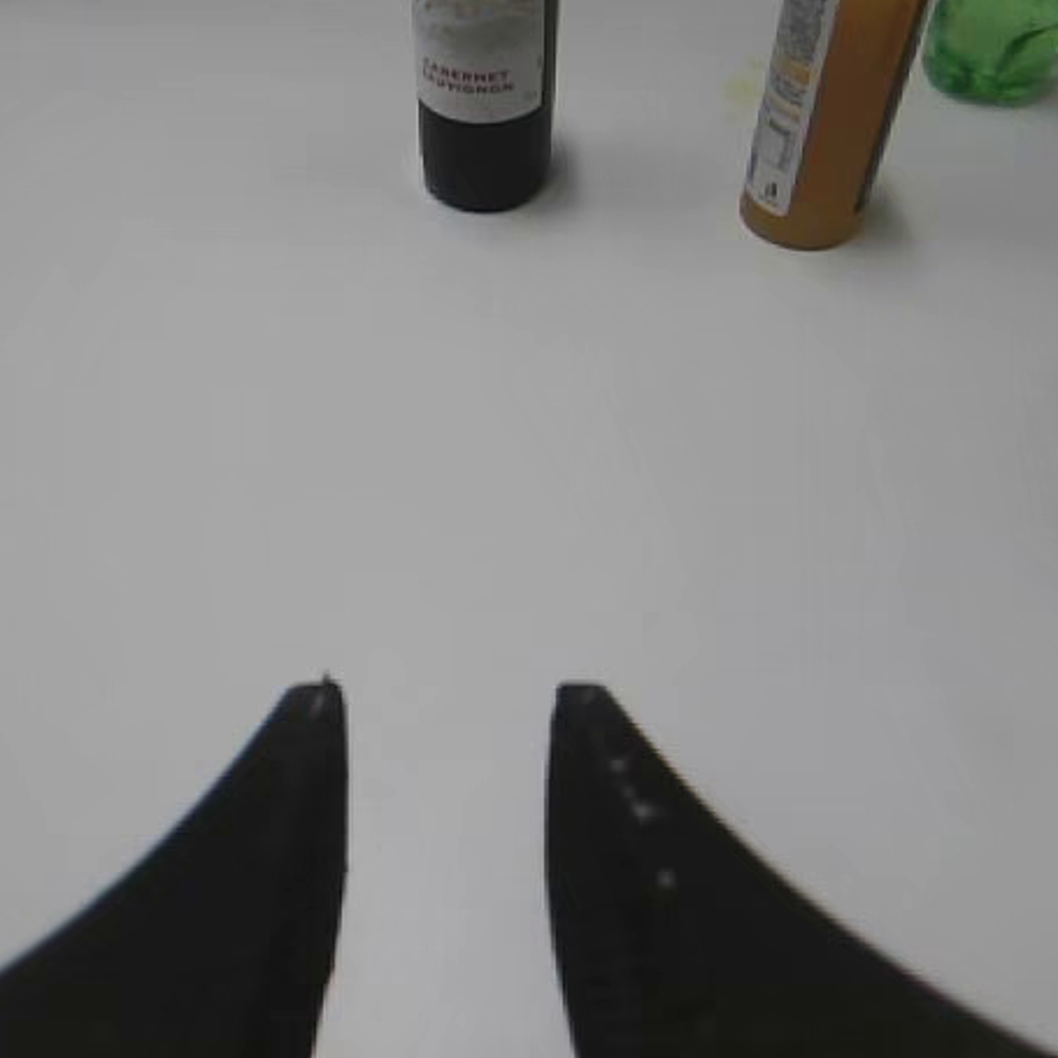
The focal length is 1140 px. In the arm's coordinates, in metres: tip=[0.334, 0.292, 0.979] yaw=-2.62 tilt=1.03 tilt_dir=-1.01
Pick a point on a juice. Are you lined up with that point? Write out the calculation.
Juice: at (842, 94)
Going straight down, the gripper lands: below the picture
Gap right in the picture ~ 0.145 m
Gap up in the picture ~ 0.335 m
Picture right, in the arm's axes = (cos(yaw), sin(yaw)) = (cos(-2.62), sin(-2.62)) = (-0.867, -0.498)
Picture up, in the arm's axes = (-sin(yaw), cos(yaw)) = (0.498, -0.867)
Move = gap right * picture right + gap up * picture up = 0.145 * (-0.867, -0.498) + 0.335 * (0.498, -0.867) = (0.041, -0.363) m
Target = tip + move = (0.334, 0.292) + (0.041, -0.363) = (0.375, -0.071) m
Length of the move = sqrt(0.041**2 + (-0.363)**2) = 0.365 m
Lined up (within 0.02 m)? 0.365 >= 0.02, so no
